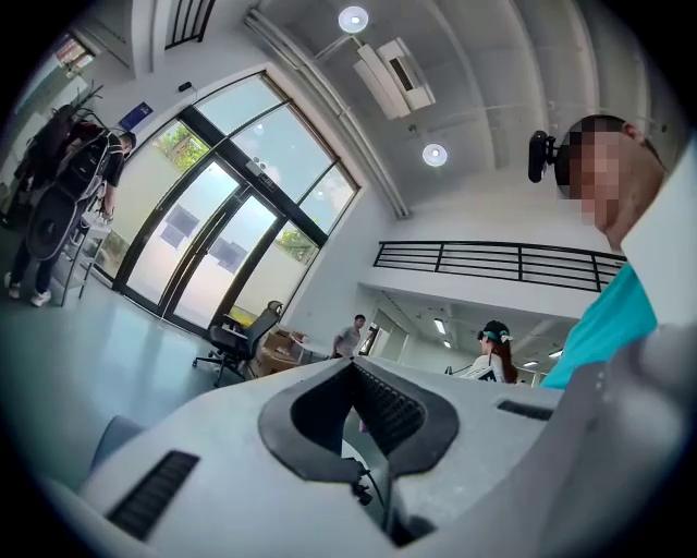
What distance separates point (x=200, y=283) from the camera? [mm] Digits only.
1999

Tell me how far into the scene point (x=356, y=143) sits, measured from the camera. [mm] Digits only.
3144

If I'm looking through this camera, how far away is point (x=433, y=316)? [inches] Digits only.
172

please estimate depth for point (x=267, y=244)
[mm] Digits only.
2654

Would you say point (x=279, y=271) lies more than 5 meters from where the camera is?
No.

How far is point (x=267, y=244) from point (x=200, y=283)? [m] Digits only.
1.25

